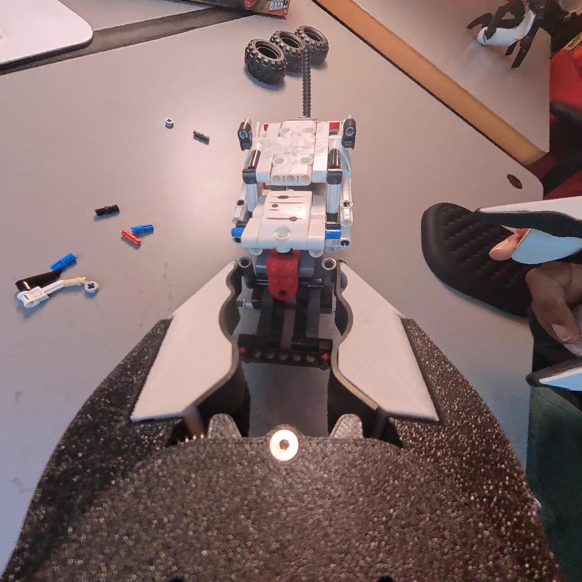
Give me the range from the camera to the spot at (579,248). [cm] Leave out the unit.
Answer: 16.5
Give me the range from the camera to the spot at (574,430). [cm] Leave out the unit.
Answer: 22.5
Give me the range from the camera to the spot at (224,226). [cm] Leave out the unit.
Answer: 22.4
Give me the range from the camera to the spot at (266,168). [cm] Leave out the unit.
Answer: 13.5
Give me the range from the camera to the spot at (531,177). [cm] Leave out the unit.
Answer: 47.5
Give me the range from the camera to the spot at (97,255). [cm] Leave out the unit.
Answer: 18.1
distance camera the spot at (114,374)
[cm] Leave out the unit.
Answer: 7.3
